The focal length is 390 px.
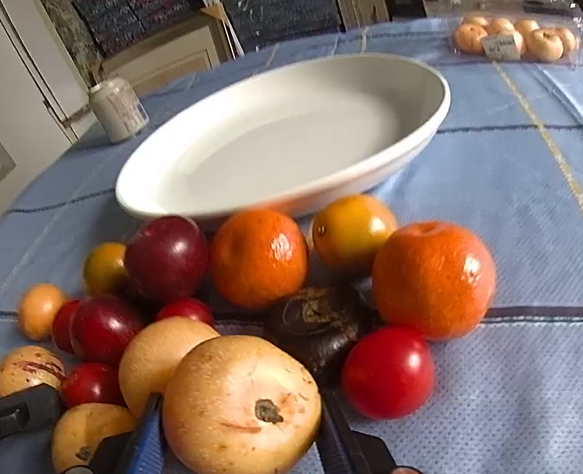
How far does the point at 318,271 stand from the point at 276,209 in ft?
0.115

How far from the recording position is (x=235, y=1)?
1253 mm

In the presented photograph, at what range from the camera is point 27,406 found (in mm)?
136

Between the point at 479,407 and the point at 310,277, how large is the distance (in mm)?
97

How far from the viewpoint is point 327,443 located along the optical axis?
9.4 cm

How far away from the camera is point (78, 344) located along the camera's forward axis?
16.4cm

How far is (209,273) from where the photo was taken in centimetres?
17.6

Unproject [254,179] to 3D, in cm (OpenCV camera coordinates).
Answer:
(-2.5, -4.1, 27.4)

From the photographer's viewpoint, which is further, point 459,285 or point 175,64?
point 175,64

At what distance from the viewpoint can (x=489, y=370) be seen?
0.127 m

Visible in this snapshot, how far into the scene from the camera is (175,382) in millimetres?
98

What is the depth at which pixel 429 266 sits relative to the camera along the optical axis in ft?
0.407

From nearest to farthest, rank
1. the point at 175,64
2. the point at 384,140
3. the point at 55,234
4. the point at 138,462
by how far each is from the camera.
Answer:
the point at 138,462
the point at 384,140
the point at 55,234
the point at 175,64

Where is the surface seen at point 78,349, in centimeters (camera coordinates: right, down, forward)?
(-10.3, 5.2, 16.5)

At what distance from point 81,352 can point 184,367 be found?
3.82 inches

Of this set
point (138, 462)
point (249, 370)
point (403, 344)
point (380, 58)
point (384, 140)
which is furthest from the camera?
point (380, 58)

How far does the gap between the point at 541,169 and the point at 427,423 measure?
0.174 metres

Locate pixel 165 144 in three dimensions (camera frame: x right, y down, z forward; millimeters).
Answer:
(-113, -88, 341)

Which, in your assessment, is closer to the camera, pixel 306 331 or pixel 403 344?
pixel 403 344

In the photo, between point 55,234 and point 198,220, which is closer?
point 198,220

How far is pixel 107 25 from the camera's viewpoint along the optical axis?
4.700 ft

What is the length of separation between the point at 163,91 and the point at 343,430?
0.722m

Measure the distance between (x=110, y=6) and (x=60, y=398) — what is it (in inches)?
69.51
